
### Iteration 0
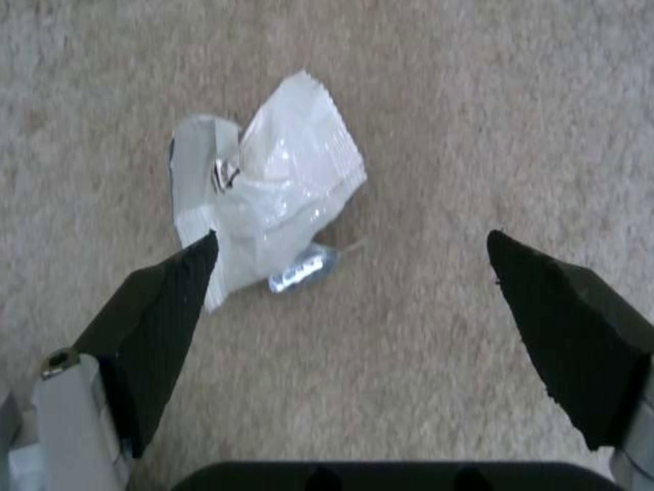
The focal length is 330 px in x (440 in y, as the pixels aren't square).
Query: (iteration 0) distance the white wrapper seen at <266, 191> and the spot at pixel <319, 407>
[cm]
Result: 9.3 cm.

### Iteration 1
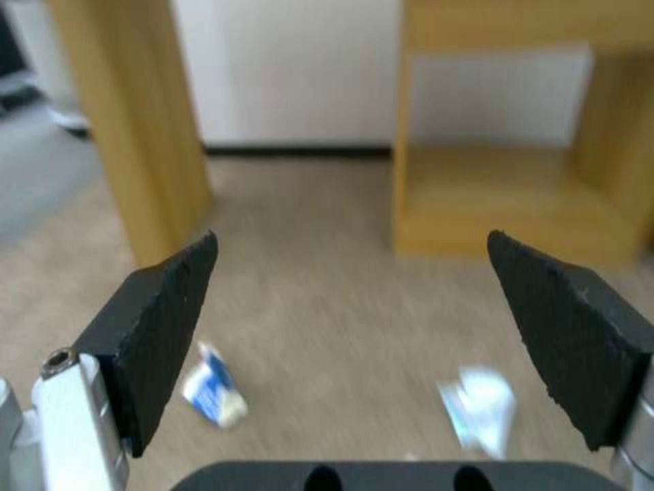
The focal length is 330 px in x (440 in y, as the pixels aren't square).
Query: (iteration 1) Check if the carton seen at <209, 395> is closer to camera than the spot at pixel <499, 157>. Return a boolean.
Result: True
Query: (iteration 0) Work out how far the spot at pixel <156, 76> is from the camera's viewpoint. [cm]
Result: 14.5 cm.
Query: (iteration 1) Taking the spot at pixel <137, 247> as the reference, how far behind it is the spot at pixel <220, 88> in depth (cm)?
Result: 44.5 cm.
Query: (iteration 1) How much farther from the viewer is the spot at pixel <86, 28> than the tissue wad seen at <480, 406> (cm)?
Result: 11.5 cm.
